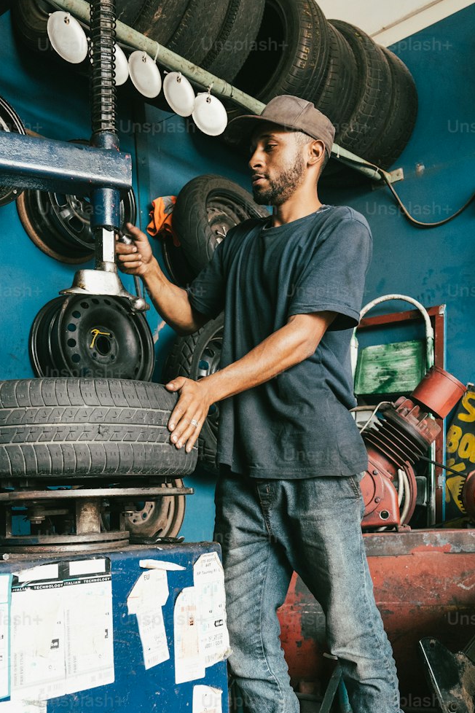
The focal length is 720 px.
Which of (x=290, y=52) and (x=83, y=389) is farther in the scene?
(x=290, y=52)

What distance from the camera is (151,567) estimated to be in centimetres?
132

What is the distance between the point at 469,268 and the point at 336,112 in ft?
3.42

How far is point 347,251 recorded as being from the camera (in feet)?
5.67

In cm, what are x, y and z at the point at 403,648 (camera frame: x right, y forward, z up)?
(57, 244, -100)

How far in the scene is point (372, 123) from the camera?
3868 mm

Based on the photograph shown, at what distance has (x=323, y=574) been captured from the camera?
1.67m

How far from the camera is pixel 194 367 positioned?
3.22 meters

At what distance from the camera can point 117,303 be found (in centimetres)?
315

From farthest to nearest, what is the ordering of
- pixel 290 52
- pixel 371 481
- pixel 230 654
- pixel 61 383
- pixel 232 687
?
pixel 290 52 → pixel 371 481 → pixel 232 687 → pixel 230 654 → pixel 61 383

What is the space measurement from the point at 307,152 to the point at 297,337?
57cm

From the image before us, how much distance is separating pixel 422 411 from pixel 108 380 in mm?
2140

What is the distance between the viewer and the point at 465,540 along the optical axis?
251 centimetres

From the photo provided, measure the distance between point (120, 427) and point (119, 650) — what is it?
40 centimetres

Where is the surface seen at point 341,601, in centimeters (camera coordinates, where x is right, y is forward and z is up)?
(24, 164, -57)

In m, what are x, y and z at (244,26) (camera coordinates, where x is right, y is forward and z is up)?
(0.03, 3.21, 1.42)

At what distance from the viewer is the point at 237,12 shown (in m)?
3.17

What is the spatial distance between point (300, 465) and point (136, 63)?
6.09 ft

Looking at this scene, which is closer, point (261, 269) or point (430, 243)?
point (261, 269)

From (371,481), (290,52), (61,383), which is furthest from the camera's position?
(290,52)

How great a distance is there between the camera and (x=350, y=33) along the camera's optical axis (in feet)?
12.9

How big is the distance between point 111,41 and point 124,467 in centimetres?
85
